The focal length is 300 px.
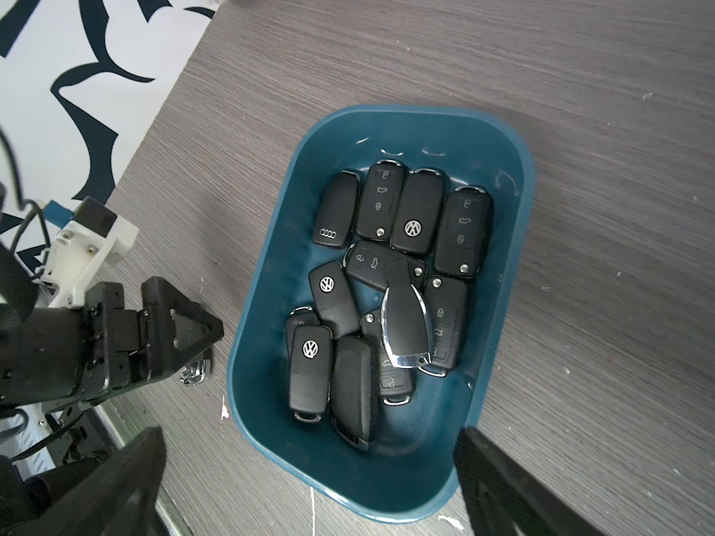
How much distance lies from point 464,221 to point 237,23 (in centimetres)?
40.0

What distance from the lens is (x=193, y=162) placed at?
0.37m

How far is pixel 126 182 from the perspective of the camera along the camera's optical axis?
0.40m

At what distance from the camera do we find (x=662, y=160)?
0.23 m

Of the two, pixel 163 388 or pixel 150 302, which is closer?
pixel 150 302

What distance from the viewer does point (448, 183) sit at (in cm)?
26.0

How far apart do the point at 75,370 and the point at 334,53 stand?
35.8 centimetres

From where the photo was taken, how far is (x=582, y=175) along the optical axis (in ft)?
0.80

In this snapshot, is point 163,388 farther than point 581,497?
Yes

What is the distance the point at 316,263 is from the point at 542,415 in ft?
0.65

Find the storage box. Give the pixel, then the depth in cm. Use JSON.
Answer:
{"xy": [413, 111], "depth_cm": 22.0}

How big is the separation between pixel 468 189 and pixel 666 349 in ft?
0.51

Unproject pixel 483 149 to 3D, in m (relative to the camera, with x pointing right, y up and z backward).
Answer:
(0.088, 0.079, -0.228)

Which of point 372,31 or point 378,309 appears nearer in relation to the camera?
point 378,309

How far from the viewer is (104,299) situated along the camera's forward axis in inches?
7.10

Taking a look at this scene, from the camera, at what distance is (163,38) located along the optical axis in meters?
0.39

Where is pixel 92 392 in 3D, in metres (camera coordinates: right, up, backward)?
(-0.169, -0.075, -0.172)

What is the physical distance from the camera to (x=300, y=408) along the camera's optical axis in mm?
222
